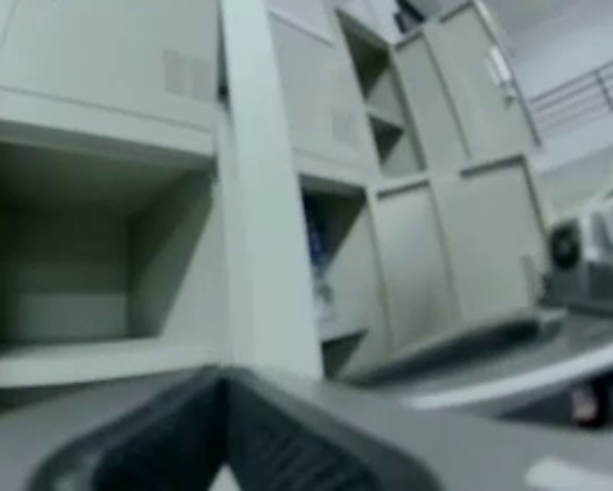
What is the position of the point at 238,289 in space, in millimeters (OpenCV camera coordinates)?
(-67, 45, 347)

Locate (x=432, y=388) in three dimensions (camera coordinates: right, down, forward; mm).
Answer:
(40, 44, 107)

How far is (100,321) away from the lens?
57.1 centimetres

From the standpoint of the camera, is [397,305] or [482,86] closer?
[397,305]

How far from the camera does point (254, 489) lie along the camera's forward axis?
0.096 metres

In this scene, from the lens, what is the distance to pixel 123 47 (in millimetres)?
299

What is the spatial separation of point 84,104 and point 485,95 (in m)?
0.777

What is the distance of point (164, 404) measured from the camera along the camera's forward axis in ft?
0.265

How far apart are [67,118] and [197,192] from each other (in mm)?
180

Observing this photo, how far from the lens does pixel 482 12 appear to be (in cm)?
69.1

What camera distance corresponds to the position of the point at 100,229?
58.3cm

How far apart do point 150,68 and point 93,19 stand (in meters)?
0.086

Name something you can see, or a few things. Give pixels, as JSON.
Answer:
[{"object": "locker door", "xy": [263, 183]}]

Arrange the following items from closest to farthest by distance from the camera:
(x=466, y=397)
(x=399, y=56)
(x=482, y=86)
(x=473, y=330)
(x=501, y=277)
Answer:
(x=466, y=397) → (x=473, y=330) → (x=501, y=277) → (x=482, y=86) → (x=399, y=56)

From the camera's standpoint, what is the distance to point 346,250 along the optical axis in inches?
24.46

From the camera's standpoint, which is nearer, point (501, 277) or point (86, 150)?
point (86, 150)

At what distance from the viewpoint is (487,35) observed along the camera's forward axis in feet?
2.269

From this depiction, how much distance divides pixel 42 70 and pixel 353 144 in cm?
45.9
